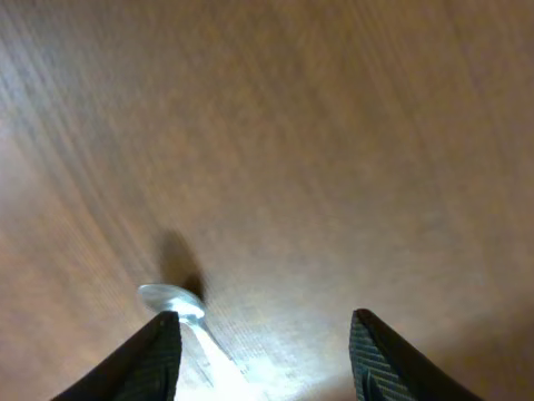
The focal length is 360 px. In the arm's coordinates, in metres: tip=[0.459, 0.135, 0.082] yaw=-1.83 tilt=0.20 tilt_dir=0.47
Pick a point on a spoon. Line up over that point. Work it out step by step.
Spoon: at (164, 296)
Going straight down, the gripper lands at: (291, 217)
Gap right in the picture ≈ -0.068 m
Gap up in the picture ≈ -0.049 m
Picture right, in the arm's axes = (cos(yaw), sin(yaw)) = (cos(-1.83), sin(-1.83)) = (-0.256, -0.967)
Picture up, in the arm's axes = (-sin(yaw), cos(yaw)) = (0.967, -0.256)
Move = gap right · picture right + gap up · picture up = -0.068 · (-0.256, -0.967) + (-0.049) · (0.967, -0.256) = (-0.030, 0.078) m
Target = tip + move = (0.459, 0.135) + (-0.030, 0.078) = (0.429, 0.213) m
Distance to move = √((-0.030)² + 0.078²) = 0.084 m
Lined up before the move (within 0.02 m)? 0.084 ≥ 0.02, so no
